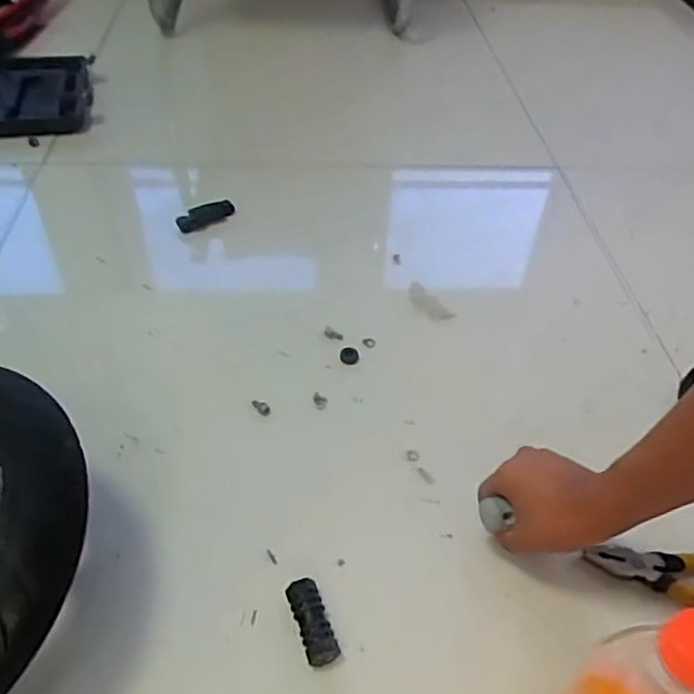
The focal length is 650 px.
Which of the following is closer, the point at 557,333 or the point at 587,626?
the point at 587,626

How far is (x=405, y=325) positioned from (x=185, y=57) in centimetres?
88.1

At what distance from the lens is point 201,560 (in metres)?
0.556

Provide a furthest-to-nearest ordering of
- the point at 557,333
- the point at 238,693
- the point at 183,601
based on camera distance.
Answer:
the point at 557,333, the point at 183,601, the point at 238,693

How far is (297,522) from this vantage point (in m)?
0.583

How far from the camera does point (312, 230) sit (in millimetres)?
1786

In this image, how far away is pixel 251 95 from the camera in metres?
1.430

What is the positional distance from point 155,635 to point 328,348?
33.7cm

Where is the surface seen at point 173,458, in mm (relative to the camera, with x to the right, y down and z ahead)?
(-166, 106, 622)

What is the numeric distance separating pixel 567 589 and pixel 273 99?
1233 mm

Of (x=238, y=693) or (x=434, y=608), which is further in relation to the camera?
(x=434, y=608)

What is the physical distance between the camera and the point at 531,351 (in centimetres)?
75.5

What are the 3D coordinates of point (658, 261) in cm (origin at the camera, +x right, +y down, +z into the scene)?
(47.1, -13.0, 99.0)

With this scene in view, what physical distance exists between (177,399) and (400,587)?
292 millimetres

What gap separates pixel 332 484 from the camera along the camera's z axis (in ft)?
2.007

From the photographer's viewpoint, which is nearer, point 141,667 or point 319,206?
point 141,667

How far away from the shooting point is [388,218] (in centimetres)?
193.5

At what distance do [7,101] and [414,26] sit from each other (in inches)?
33.20

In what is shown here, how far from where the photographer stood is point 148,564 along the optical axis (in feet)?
1.809

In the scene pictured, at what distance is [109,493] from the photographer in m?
0.593

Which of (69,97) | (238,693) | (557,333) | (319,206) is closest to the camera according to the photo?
(238,693)

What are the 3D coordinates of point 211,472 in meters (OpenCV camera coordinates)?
(-0.128, 0.118, 0.616)

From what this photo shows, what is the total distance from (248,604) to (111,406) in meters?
0.250
